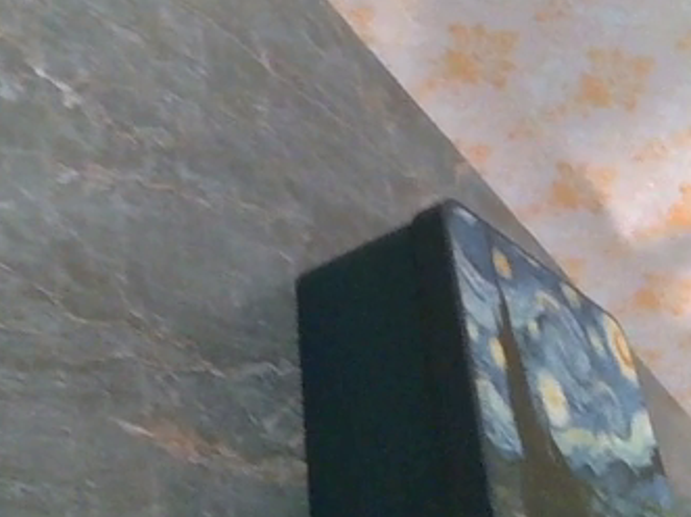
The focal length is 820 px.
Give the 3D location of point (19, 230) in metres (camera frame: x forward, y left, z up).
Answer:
(0.241, 0.098, 0.009)

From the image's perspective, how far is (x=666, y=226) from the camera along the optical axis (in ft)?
2.13

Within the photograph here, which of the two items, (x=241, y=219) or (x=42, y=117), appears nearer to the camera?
(x=42, y=117)

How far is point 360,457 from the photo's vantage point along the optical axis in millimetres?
291

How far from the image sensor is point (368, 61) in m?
0.50

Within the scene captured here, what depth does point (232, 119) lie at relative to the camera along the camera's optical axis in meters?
0.35

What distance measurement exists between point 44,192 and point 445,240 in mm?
140

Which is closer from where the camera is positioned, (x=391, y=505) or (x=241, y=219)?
(x=391, y=505)

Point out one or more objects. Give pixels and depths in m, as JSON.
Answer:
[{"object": "painted box", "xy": [470, 417], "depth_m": 0.266}]

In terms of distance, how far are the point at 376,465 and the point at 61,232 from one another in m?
0.13

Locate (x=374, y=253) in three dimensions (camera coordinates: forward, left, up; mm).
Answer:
(321, -11, 2)

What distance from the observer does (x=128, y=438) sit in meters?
0.24

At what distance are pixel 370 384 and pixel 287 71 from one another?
18.3cm

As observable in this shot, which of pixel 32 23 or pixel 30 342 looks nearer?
pixel 30 342

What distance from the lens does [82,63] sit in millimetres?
290

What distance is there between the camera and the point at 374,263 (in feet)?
1.04

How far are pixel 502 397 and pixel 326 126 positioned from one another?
19.1cm

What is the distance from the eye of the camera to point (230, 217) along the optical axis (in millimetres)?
327
